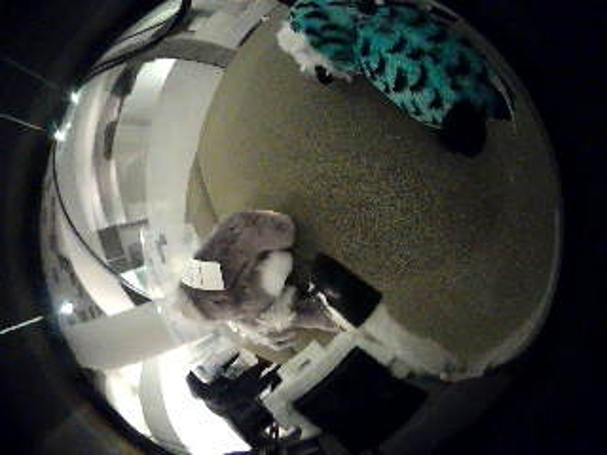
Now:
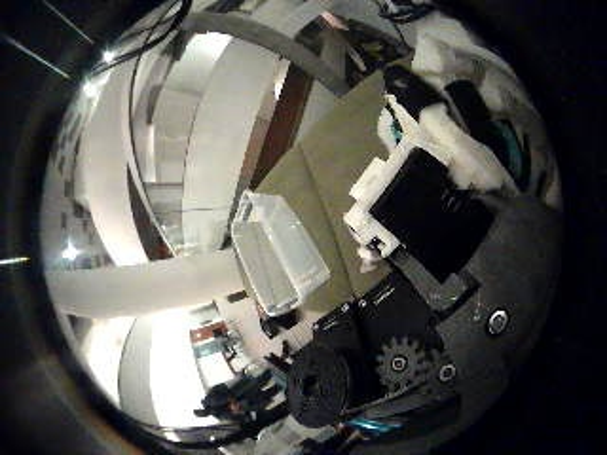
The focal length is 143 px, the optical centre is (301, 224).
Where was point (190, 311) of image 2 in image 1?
[191, 348]
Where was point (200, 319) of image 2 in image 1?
[200, 354]
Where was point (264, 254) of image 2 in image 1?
hidden
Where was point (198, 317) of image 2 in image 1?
[198, 352]
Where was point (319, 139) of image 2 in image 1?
[206, 135]
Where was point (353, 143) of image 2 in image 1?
[230, 119]
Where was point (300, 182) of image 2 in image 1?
[201, 201]
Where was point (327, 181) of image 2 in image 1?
[215, 191]
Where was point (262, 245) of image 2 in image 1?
hidden
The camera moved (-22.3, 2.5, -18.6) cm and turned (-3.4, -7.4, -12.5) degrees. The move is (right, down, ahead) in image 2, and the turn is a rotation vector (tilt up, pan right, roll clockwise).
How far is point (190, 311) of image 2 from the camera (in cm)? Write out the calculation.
Match in image 1: (191, 348)
Lens distortion: too large to triangulate
Estimated depth ≈ 544.7 cm
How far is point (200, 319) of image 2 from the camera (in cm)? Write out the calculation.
Match in image 1: (200, 354)
Lens distortion: too large to triangulate
Estimated depth ≈ 550.4 cm
